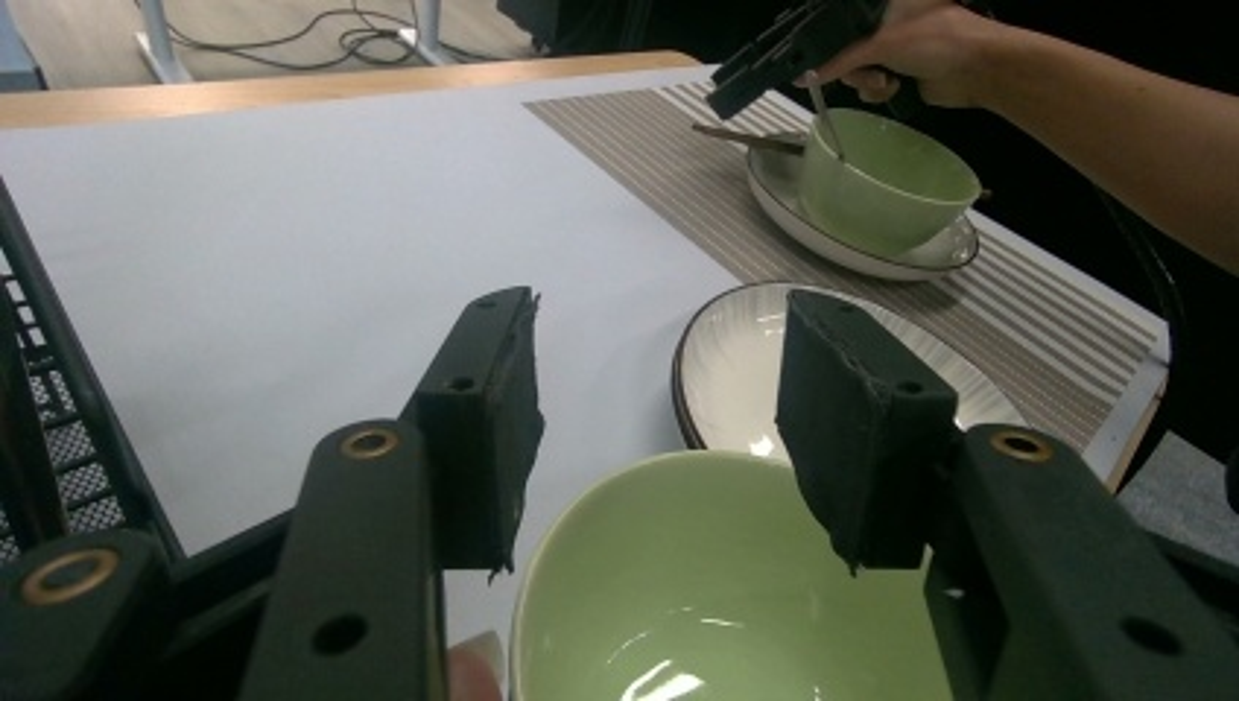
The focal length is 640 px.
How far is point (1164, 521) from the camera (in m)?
1.390
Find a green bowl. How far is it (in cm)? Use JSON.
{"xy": [889, 197], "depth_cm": 39.3}
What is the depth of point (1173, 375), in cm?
47.0
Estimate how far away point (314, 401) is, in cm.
26.3
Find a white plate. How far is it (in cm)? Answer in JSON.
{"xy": [729, 354], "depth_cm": 31.8}
